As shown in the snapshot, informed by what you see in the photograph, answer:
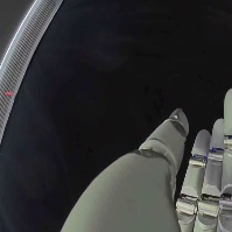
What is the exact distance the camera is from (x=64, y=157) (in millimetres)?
773

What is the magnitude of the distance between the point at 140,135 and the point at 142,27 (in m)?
0.47

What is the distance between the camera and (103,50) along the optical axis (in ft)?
2.86

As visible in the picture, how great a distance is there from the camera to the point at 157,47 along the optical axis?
2.347ft

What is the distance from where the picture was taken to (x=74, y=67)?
94.8 cm

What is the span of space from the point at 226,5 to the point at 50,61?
109.8cm

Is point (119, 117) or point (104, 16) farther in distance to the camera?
point (104, 16)

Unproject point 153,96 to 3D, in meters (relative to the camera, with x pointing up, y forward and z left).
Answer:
(0.068, 0.644, -0.149)

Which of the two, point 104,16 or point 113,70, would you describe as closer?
point 113,70

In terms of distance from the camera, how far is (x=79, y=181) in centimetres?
69.1

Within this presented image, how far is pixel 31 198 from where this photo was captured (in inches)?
32.21

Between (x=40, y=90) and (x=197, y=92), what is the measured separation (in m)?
0.96

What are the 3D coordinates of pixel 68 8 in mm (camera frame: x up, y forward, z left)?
(734, 1286, 427)

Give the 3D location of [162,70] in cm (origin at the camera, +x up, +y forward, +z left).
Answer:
(16.1, 66.4, -19.1)

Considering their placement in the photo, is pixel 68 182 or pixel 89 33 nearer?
pixel 68 182

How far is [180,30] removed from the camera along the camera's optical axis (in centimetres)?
69.5

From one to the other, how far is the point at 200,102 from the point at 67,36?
960 mm

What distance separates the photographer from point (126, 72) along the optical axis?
746 mm

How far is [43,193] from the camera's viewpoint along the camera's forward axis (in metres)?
0.78

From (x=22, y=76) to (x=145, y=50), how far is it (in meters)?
1.03

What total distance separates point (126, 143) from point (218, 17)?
25.61 inches
